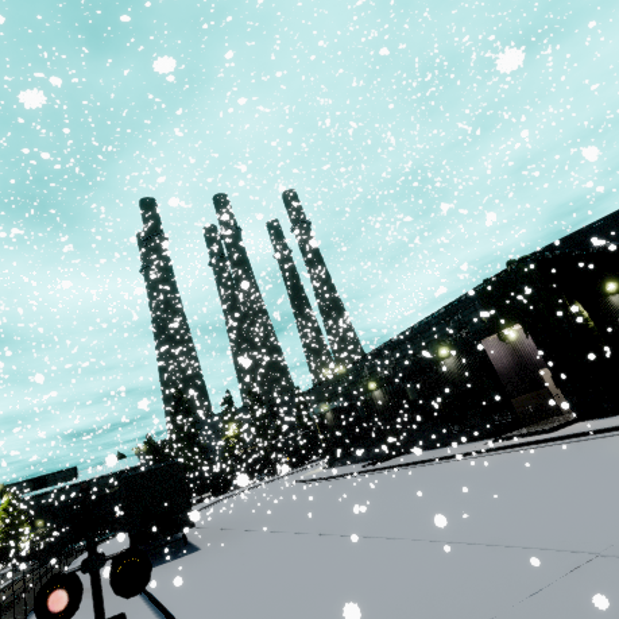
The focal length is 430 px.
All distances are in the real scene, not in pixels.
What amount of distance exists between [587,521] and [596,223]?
22498 mm

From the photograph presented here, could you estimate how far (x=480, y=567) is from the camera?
7771 millimetres

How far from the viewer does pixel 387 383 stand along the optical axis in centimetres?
3500

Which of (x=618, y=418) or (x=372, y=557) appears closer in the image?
(x=372, y=557)

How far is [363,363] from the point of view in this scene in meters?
37.4

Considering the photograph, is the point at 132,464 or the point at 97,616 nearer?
the point at 97,616

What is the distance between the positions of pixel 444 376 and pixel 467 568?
22502mm

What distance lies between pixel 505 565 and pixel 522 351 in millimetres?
21207

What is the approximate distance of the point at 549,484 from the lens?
522 inches

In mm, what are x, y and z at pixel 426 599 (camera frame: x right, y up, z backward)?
(1678, -4270, -7075)

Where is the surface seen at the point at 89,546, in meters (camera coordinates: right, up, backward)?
(-2.30, -2.43, -4.45)

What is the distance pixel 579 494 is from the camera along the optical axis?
1147 cm

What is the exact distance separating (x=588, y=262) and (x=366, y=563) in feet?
71.3

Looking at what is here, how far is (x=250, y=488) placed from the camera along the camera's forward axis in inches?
2293

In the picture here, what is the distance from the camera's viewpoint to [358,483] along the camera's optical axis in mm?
27829

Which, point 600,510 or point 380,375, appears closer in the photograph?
point 600,510

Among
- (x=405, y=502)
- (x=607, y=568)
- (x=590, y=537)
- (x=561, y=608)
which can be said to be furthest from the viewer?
(x=405, y=502)

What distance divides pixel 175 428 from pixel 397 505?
68981 mm

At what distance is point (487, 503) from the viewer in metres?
13.2

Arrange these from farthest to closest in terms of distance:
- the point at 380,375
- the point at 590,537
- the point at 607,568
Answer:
1. the point at 380,375
2. the point at 590,537
3. the point at 607,568

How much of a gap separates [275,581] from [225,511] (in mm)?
28666

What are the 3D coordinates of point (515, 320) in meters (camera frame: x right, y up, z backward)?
(10.62, -0.38, -24.19)

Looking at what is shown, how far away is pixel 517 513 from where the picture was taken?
37.3 ft
